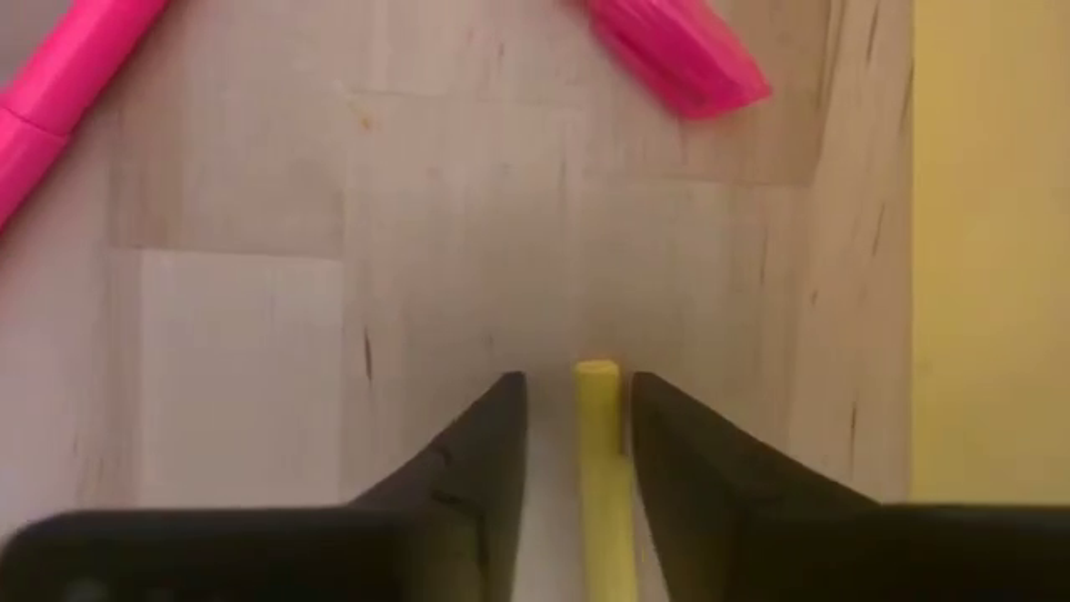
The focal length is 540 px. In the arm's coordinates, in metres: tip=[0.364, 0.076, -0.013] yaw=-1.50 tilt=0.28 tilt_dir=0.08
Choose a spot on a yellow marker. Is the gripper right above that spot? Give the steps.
Yellow marker: at (597, 460)
Spot straight below the gripper: (582, 395)
Error right in the image ≈ 0.003 m
Error up in the image ≈ -0.013 m
Image right, in the arm's axes = (cos(yaw), sin(yaw)) = (cos(-1.50), sin(-1.50)) = (0.071, -0.997)
Image up, in the arm's axes = (-sin(yaw), cos(yaw)) = (0.997, 0.071)
Move = error right × image right + error up × image up = 0.003 × (0.071, -0.997) + (-0.013) × (0.997, 0.071) = (-0.013, -0.004) m
Target = tip + move = (0.364, 0.076) + (-0.013, -0.004) = (0.351, 0.072) m
Length of the move = √((-0.013)² + (-0.004)²) = 0.014 m
Lined up (within 0.02 m)? 0.014 < 0.02, so yes
